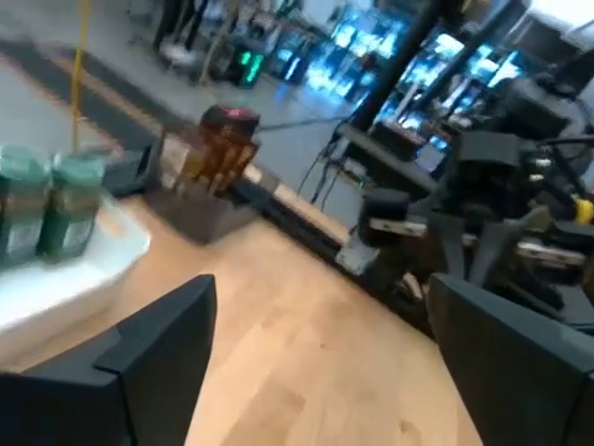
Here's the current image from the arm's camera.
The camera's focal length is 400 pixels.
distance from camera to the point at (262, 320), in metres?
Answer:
About 0.495 metres
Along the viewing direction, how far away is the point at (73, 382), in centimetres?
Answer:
About 5.0 centimetres
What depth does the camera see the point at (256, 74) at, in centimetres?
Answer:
About 451.4 centimetres
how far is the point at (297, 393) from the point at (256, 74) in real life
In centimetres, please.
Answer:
About 450.8 centimetres
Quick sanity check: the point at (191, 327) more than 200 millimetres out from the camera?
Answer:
No
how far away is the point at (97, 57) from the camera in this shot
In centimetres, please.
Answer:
About 338.2 centimetres
